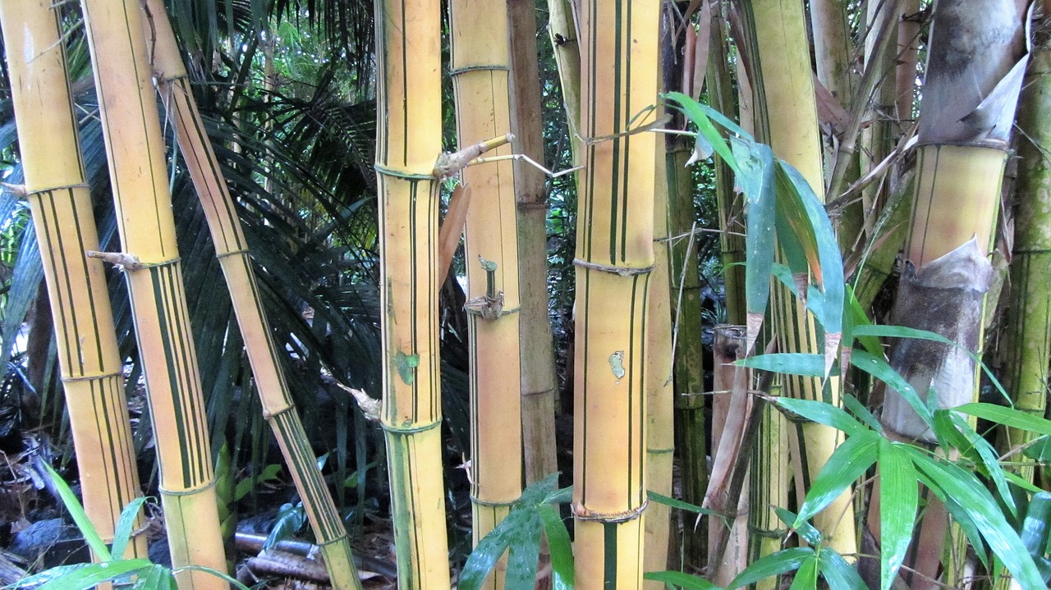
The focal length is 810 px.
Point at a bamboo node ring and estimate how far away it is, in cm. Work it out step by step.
Position in the image: (614, 267)
Edge pixels: (573, 263), (652, 271)
Size in the image = sqrt((652 - 573)^2 + (271 - 263)^2) = 79 px
Actual size ≈ 8.2 cm
Distance = focal length * actual size / size in the image = 810 * 8.2 / 79 = 84.1 cm
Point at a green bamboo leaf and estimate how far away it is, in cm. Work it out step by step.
Position in the image: (980, 514)
Edge pixels: (913, 447), (1043, 586)
Size in the image = sqrt((1043 - 913)^2 + (586 - 447)^2) = 190 px
Actual size ≈ 19.5 cm
Distance = focal length * actual size / size in the image = 810 * 19.5 / 190 = 83.1 cm
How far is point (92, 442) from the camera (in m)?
1.149
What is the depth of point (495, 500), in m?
1.113
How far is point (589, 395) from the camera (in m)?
0.895
